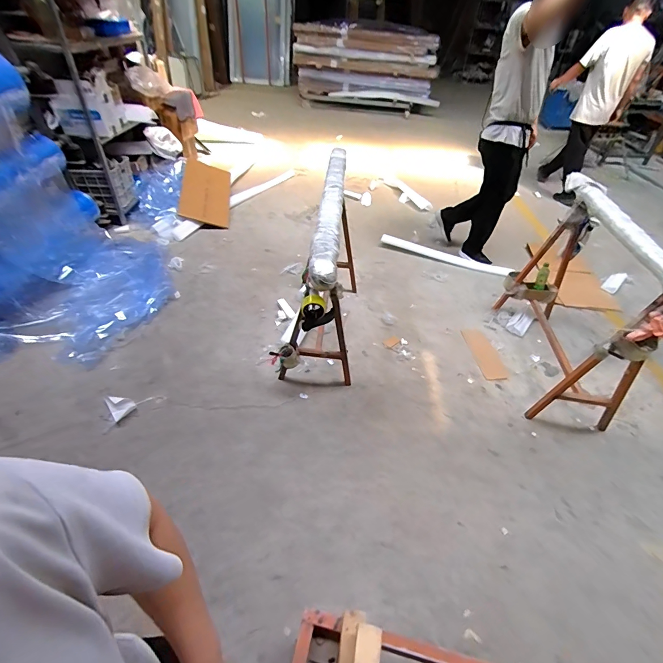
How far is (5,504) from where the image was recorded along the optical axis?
16.8 centimetres

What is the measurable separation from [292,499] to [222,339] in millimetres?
1015

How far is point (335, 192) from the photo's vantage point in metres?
1.60

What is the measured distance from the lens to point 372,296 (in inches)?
97.94

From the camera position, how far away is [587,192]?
1.74 m

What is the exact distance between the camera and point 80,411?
1.70 metres

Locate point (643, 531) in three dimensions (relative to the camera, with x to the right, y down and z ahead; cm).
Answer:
(122.5, 78.5, 141.2)

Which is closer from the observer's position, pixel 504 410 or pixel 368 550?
pixel 368 550

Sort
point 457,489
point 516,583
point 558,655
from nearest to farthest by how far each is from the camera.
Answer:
point 558,655
point 516,583
point 457,489

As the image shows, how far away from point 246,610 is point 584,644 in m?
1.10

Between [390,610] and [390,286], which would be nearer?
[390,610]

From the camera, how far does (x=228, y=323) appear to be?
2.21 m

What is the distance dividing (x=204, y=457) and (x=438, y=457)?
1.04m

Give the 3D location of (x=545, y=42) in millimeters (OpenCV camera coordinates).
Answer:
(1119, -1509, 1874)

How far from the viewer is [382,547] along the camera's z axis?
1343 millimetres

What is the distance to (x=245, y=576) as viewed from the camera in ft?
4.11

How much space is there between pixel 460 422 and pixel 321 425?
2.201 feet

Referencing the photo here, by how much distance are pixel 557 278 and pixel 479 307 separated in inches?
18.32

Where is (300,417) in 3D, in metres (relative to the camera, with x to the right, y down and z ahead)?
(-0.151, 0.420, 1.760)

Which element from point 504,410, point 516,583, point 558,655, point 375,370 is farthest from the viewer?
point 375,370

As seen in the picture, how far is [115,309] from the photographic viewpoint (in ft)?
7.28

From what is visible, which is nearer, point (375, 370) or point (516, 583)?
point (516, 583)

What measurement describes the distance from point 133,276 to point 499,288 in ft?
8.28
